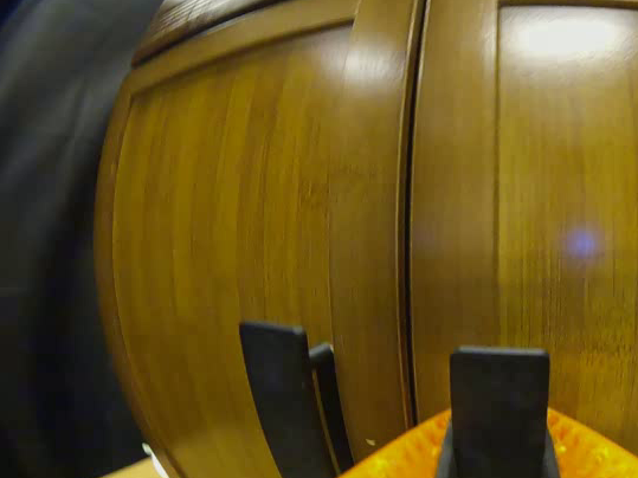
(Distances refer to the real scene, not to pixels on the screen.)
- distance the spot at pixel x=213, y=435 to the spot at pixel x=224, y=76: 25.4 cm
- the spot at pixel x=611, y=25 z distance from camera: 9.6 cm
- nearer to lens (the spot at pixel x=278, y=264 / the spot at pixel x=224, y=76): the spot at pixel x=278, y=264
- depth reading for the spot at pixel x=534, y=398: 8.9 cm
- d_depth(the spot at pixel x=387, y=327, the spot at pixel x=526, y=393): 4.9 cm
